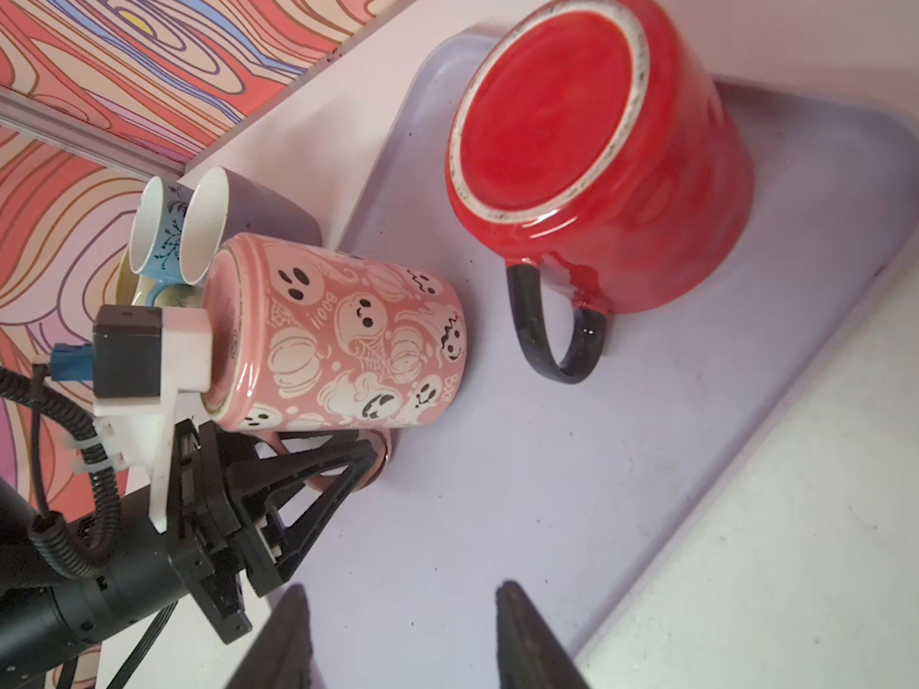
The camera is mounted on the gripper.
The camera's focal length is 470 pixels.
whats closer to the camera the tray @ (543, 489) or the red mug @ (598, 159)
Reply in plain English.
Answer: When the tray @ (543, 489) and the red mug @ (598, 159) are compared by distance to the camera, the closer is the red mug.
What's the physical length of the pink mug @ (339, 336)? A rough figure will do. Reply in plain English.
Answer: From one end to the other, the pink mug @ (339, 336) is roughly 5 inches.
